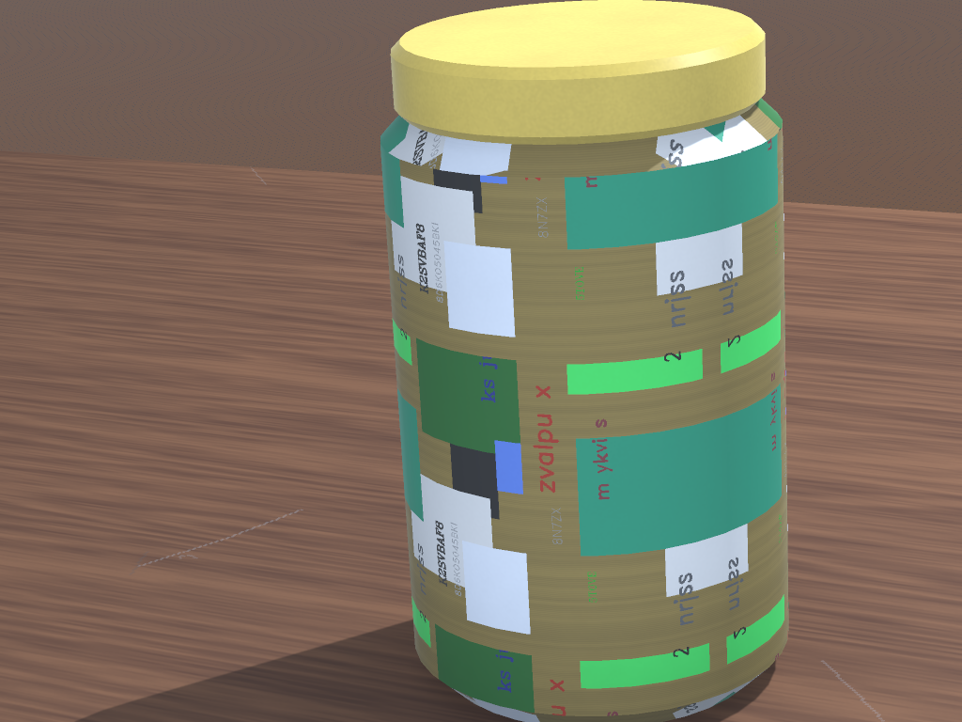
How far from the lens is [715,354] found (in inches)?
17.68

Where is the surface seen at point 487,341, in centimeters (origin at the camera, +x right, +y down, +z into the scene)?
(0.1, -0.4, 44.6)

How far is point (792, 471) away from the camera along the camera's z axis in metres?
0.604

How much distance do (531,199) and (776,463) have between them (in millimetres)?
84

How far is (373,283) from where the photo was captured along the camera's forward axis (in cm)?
79.1

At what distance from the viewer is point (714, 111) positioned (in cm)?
43.9

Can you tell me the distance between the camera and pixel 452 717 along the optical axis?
0.482 meters

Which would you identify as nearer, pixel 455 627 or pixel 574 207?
pixel 574 207

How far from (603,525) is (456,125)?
3.31 inches

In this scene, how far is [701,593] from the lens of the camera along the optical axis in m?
0.462

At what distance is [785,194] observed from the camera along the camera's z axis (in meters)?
3.364

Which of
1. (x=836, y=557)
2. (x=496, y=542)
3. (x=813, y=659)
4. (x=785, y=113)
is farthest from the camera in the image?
(x=785, y=113)

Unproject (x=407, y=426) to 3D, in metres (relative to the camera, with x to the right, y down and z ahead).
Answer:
(-0.015, 0.014, 0.475)

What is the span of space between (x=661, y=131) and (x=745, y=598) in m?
0.101

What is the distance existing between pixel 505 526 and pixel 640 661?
0.039 metres

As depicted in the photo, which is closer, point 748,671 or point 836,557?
point 748,671

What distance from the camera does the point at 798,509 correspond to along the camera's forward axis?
0.579 m
